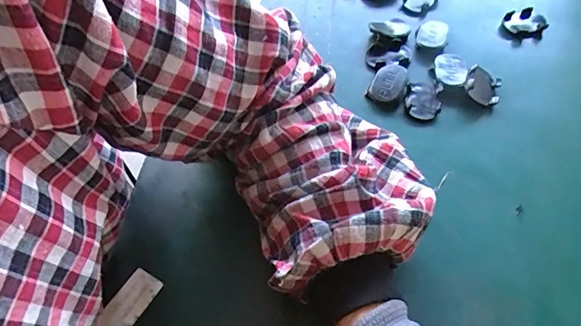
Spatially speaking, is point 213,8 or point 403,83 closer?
point 213,8

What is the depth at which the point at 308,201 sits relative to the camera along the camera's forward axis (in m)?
0.254

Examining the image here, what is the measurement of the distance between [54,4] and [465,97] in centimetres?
31.9

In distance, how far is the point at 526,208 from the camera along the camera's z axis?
316 millimetres

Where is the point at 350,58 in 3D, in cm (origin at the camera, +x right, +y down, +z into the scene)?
(6.1, -10.5, 42.3)

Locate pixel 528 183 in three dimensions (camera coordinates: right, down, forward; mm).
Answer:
(188, 16, 327)

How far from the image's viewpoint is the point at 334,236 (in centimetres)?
22.7

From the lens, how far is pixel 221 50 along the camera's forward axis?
9.45 inches

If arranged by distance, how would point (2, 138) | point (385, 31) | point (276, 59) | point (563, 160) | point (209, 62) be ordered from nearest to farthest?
point (2, 138), point (209, 62), point (276, 59), point (563, 160), point (385, 31)

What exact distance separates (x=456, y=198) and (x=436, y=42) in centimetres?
16.3

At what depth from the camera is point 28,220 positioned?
181 millimetres

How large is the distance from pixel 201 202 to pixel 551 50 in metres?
0.371

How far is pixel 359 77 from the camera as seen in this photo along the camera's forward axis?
405mm

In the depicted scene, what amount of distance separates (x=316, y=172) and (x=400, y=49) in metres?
0.204

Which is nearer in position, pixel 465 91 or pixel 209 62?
pixel 209 62

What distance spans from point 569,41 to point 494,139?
0.160 metres

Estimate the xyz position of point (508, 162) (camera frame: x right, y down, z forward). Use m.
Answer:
(0.179, 0.000, 0.341)

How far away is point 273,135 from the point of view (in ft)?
0.895

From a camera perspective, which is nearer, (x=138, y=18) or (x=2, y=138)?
(x=2, y=138)

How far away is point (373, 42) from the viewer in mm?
414

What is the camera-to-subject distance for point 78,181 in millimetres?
217

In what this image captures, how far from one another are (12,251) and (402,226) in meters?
0.185

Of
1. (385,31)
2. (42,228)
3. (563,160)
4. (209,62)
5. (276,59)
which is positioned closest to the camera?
(42,228)
